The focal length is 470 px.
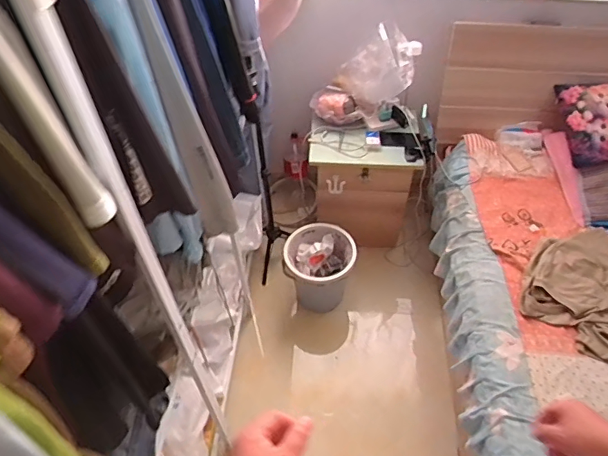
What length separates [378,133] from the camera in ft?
5.498

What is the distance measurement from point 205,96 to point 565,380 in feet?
3.555

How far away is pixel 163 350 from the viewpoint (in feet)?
3.578

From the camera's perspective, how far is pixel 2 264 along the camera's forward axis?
1.447 ft

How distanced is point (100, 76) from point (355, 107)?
1134 mm

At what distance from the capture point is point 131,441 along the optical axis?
3.036 ft

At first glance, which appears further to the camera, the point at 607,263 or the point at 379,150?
the point at 379,150

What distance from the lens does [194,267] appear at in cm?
117.5

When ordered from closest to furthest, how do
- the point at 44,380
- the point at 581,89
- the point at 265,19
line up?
the point at 44,380 < the point at 581,89 < the point at 265,19

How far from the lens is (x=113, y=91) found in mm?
694

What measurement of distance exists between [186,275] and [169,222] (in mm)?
259

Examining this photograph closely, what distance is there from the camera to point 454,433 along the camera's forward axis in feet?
4.756

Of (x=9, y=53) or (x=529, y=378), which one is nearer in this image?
(x=9, y=53)

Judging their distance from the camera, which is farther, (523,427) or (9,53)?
(523,427)

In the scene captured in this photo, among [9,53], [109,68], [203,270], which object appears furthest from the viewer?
[203,270]

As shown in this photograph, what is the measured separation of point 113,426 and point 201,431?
24.83 inches

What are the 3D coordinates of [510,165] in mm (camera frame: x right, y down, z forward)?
(701, -211, 1554)

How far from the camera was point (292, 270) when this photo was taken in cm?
163.2

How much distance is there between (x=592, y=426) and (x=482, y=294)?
0.791 metres

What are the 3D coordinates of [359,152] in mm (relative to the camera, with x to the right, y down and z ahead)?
(198, -270, 1678)

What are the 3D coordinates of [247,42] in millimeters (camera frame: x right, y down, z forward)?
(-170, -562, 1448)

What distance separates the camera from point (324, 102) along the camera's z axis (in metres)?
1.688

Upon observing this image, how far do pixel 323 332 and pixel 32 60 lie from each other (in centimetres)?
167.3
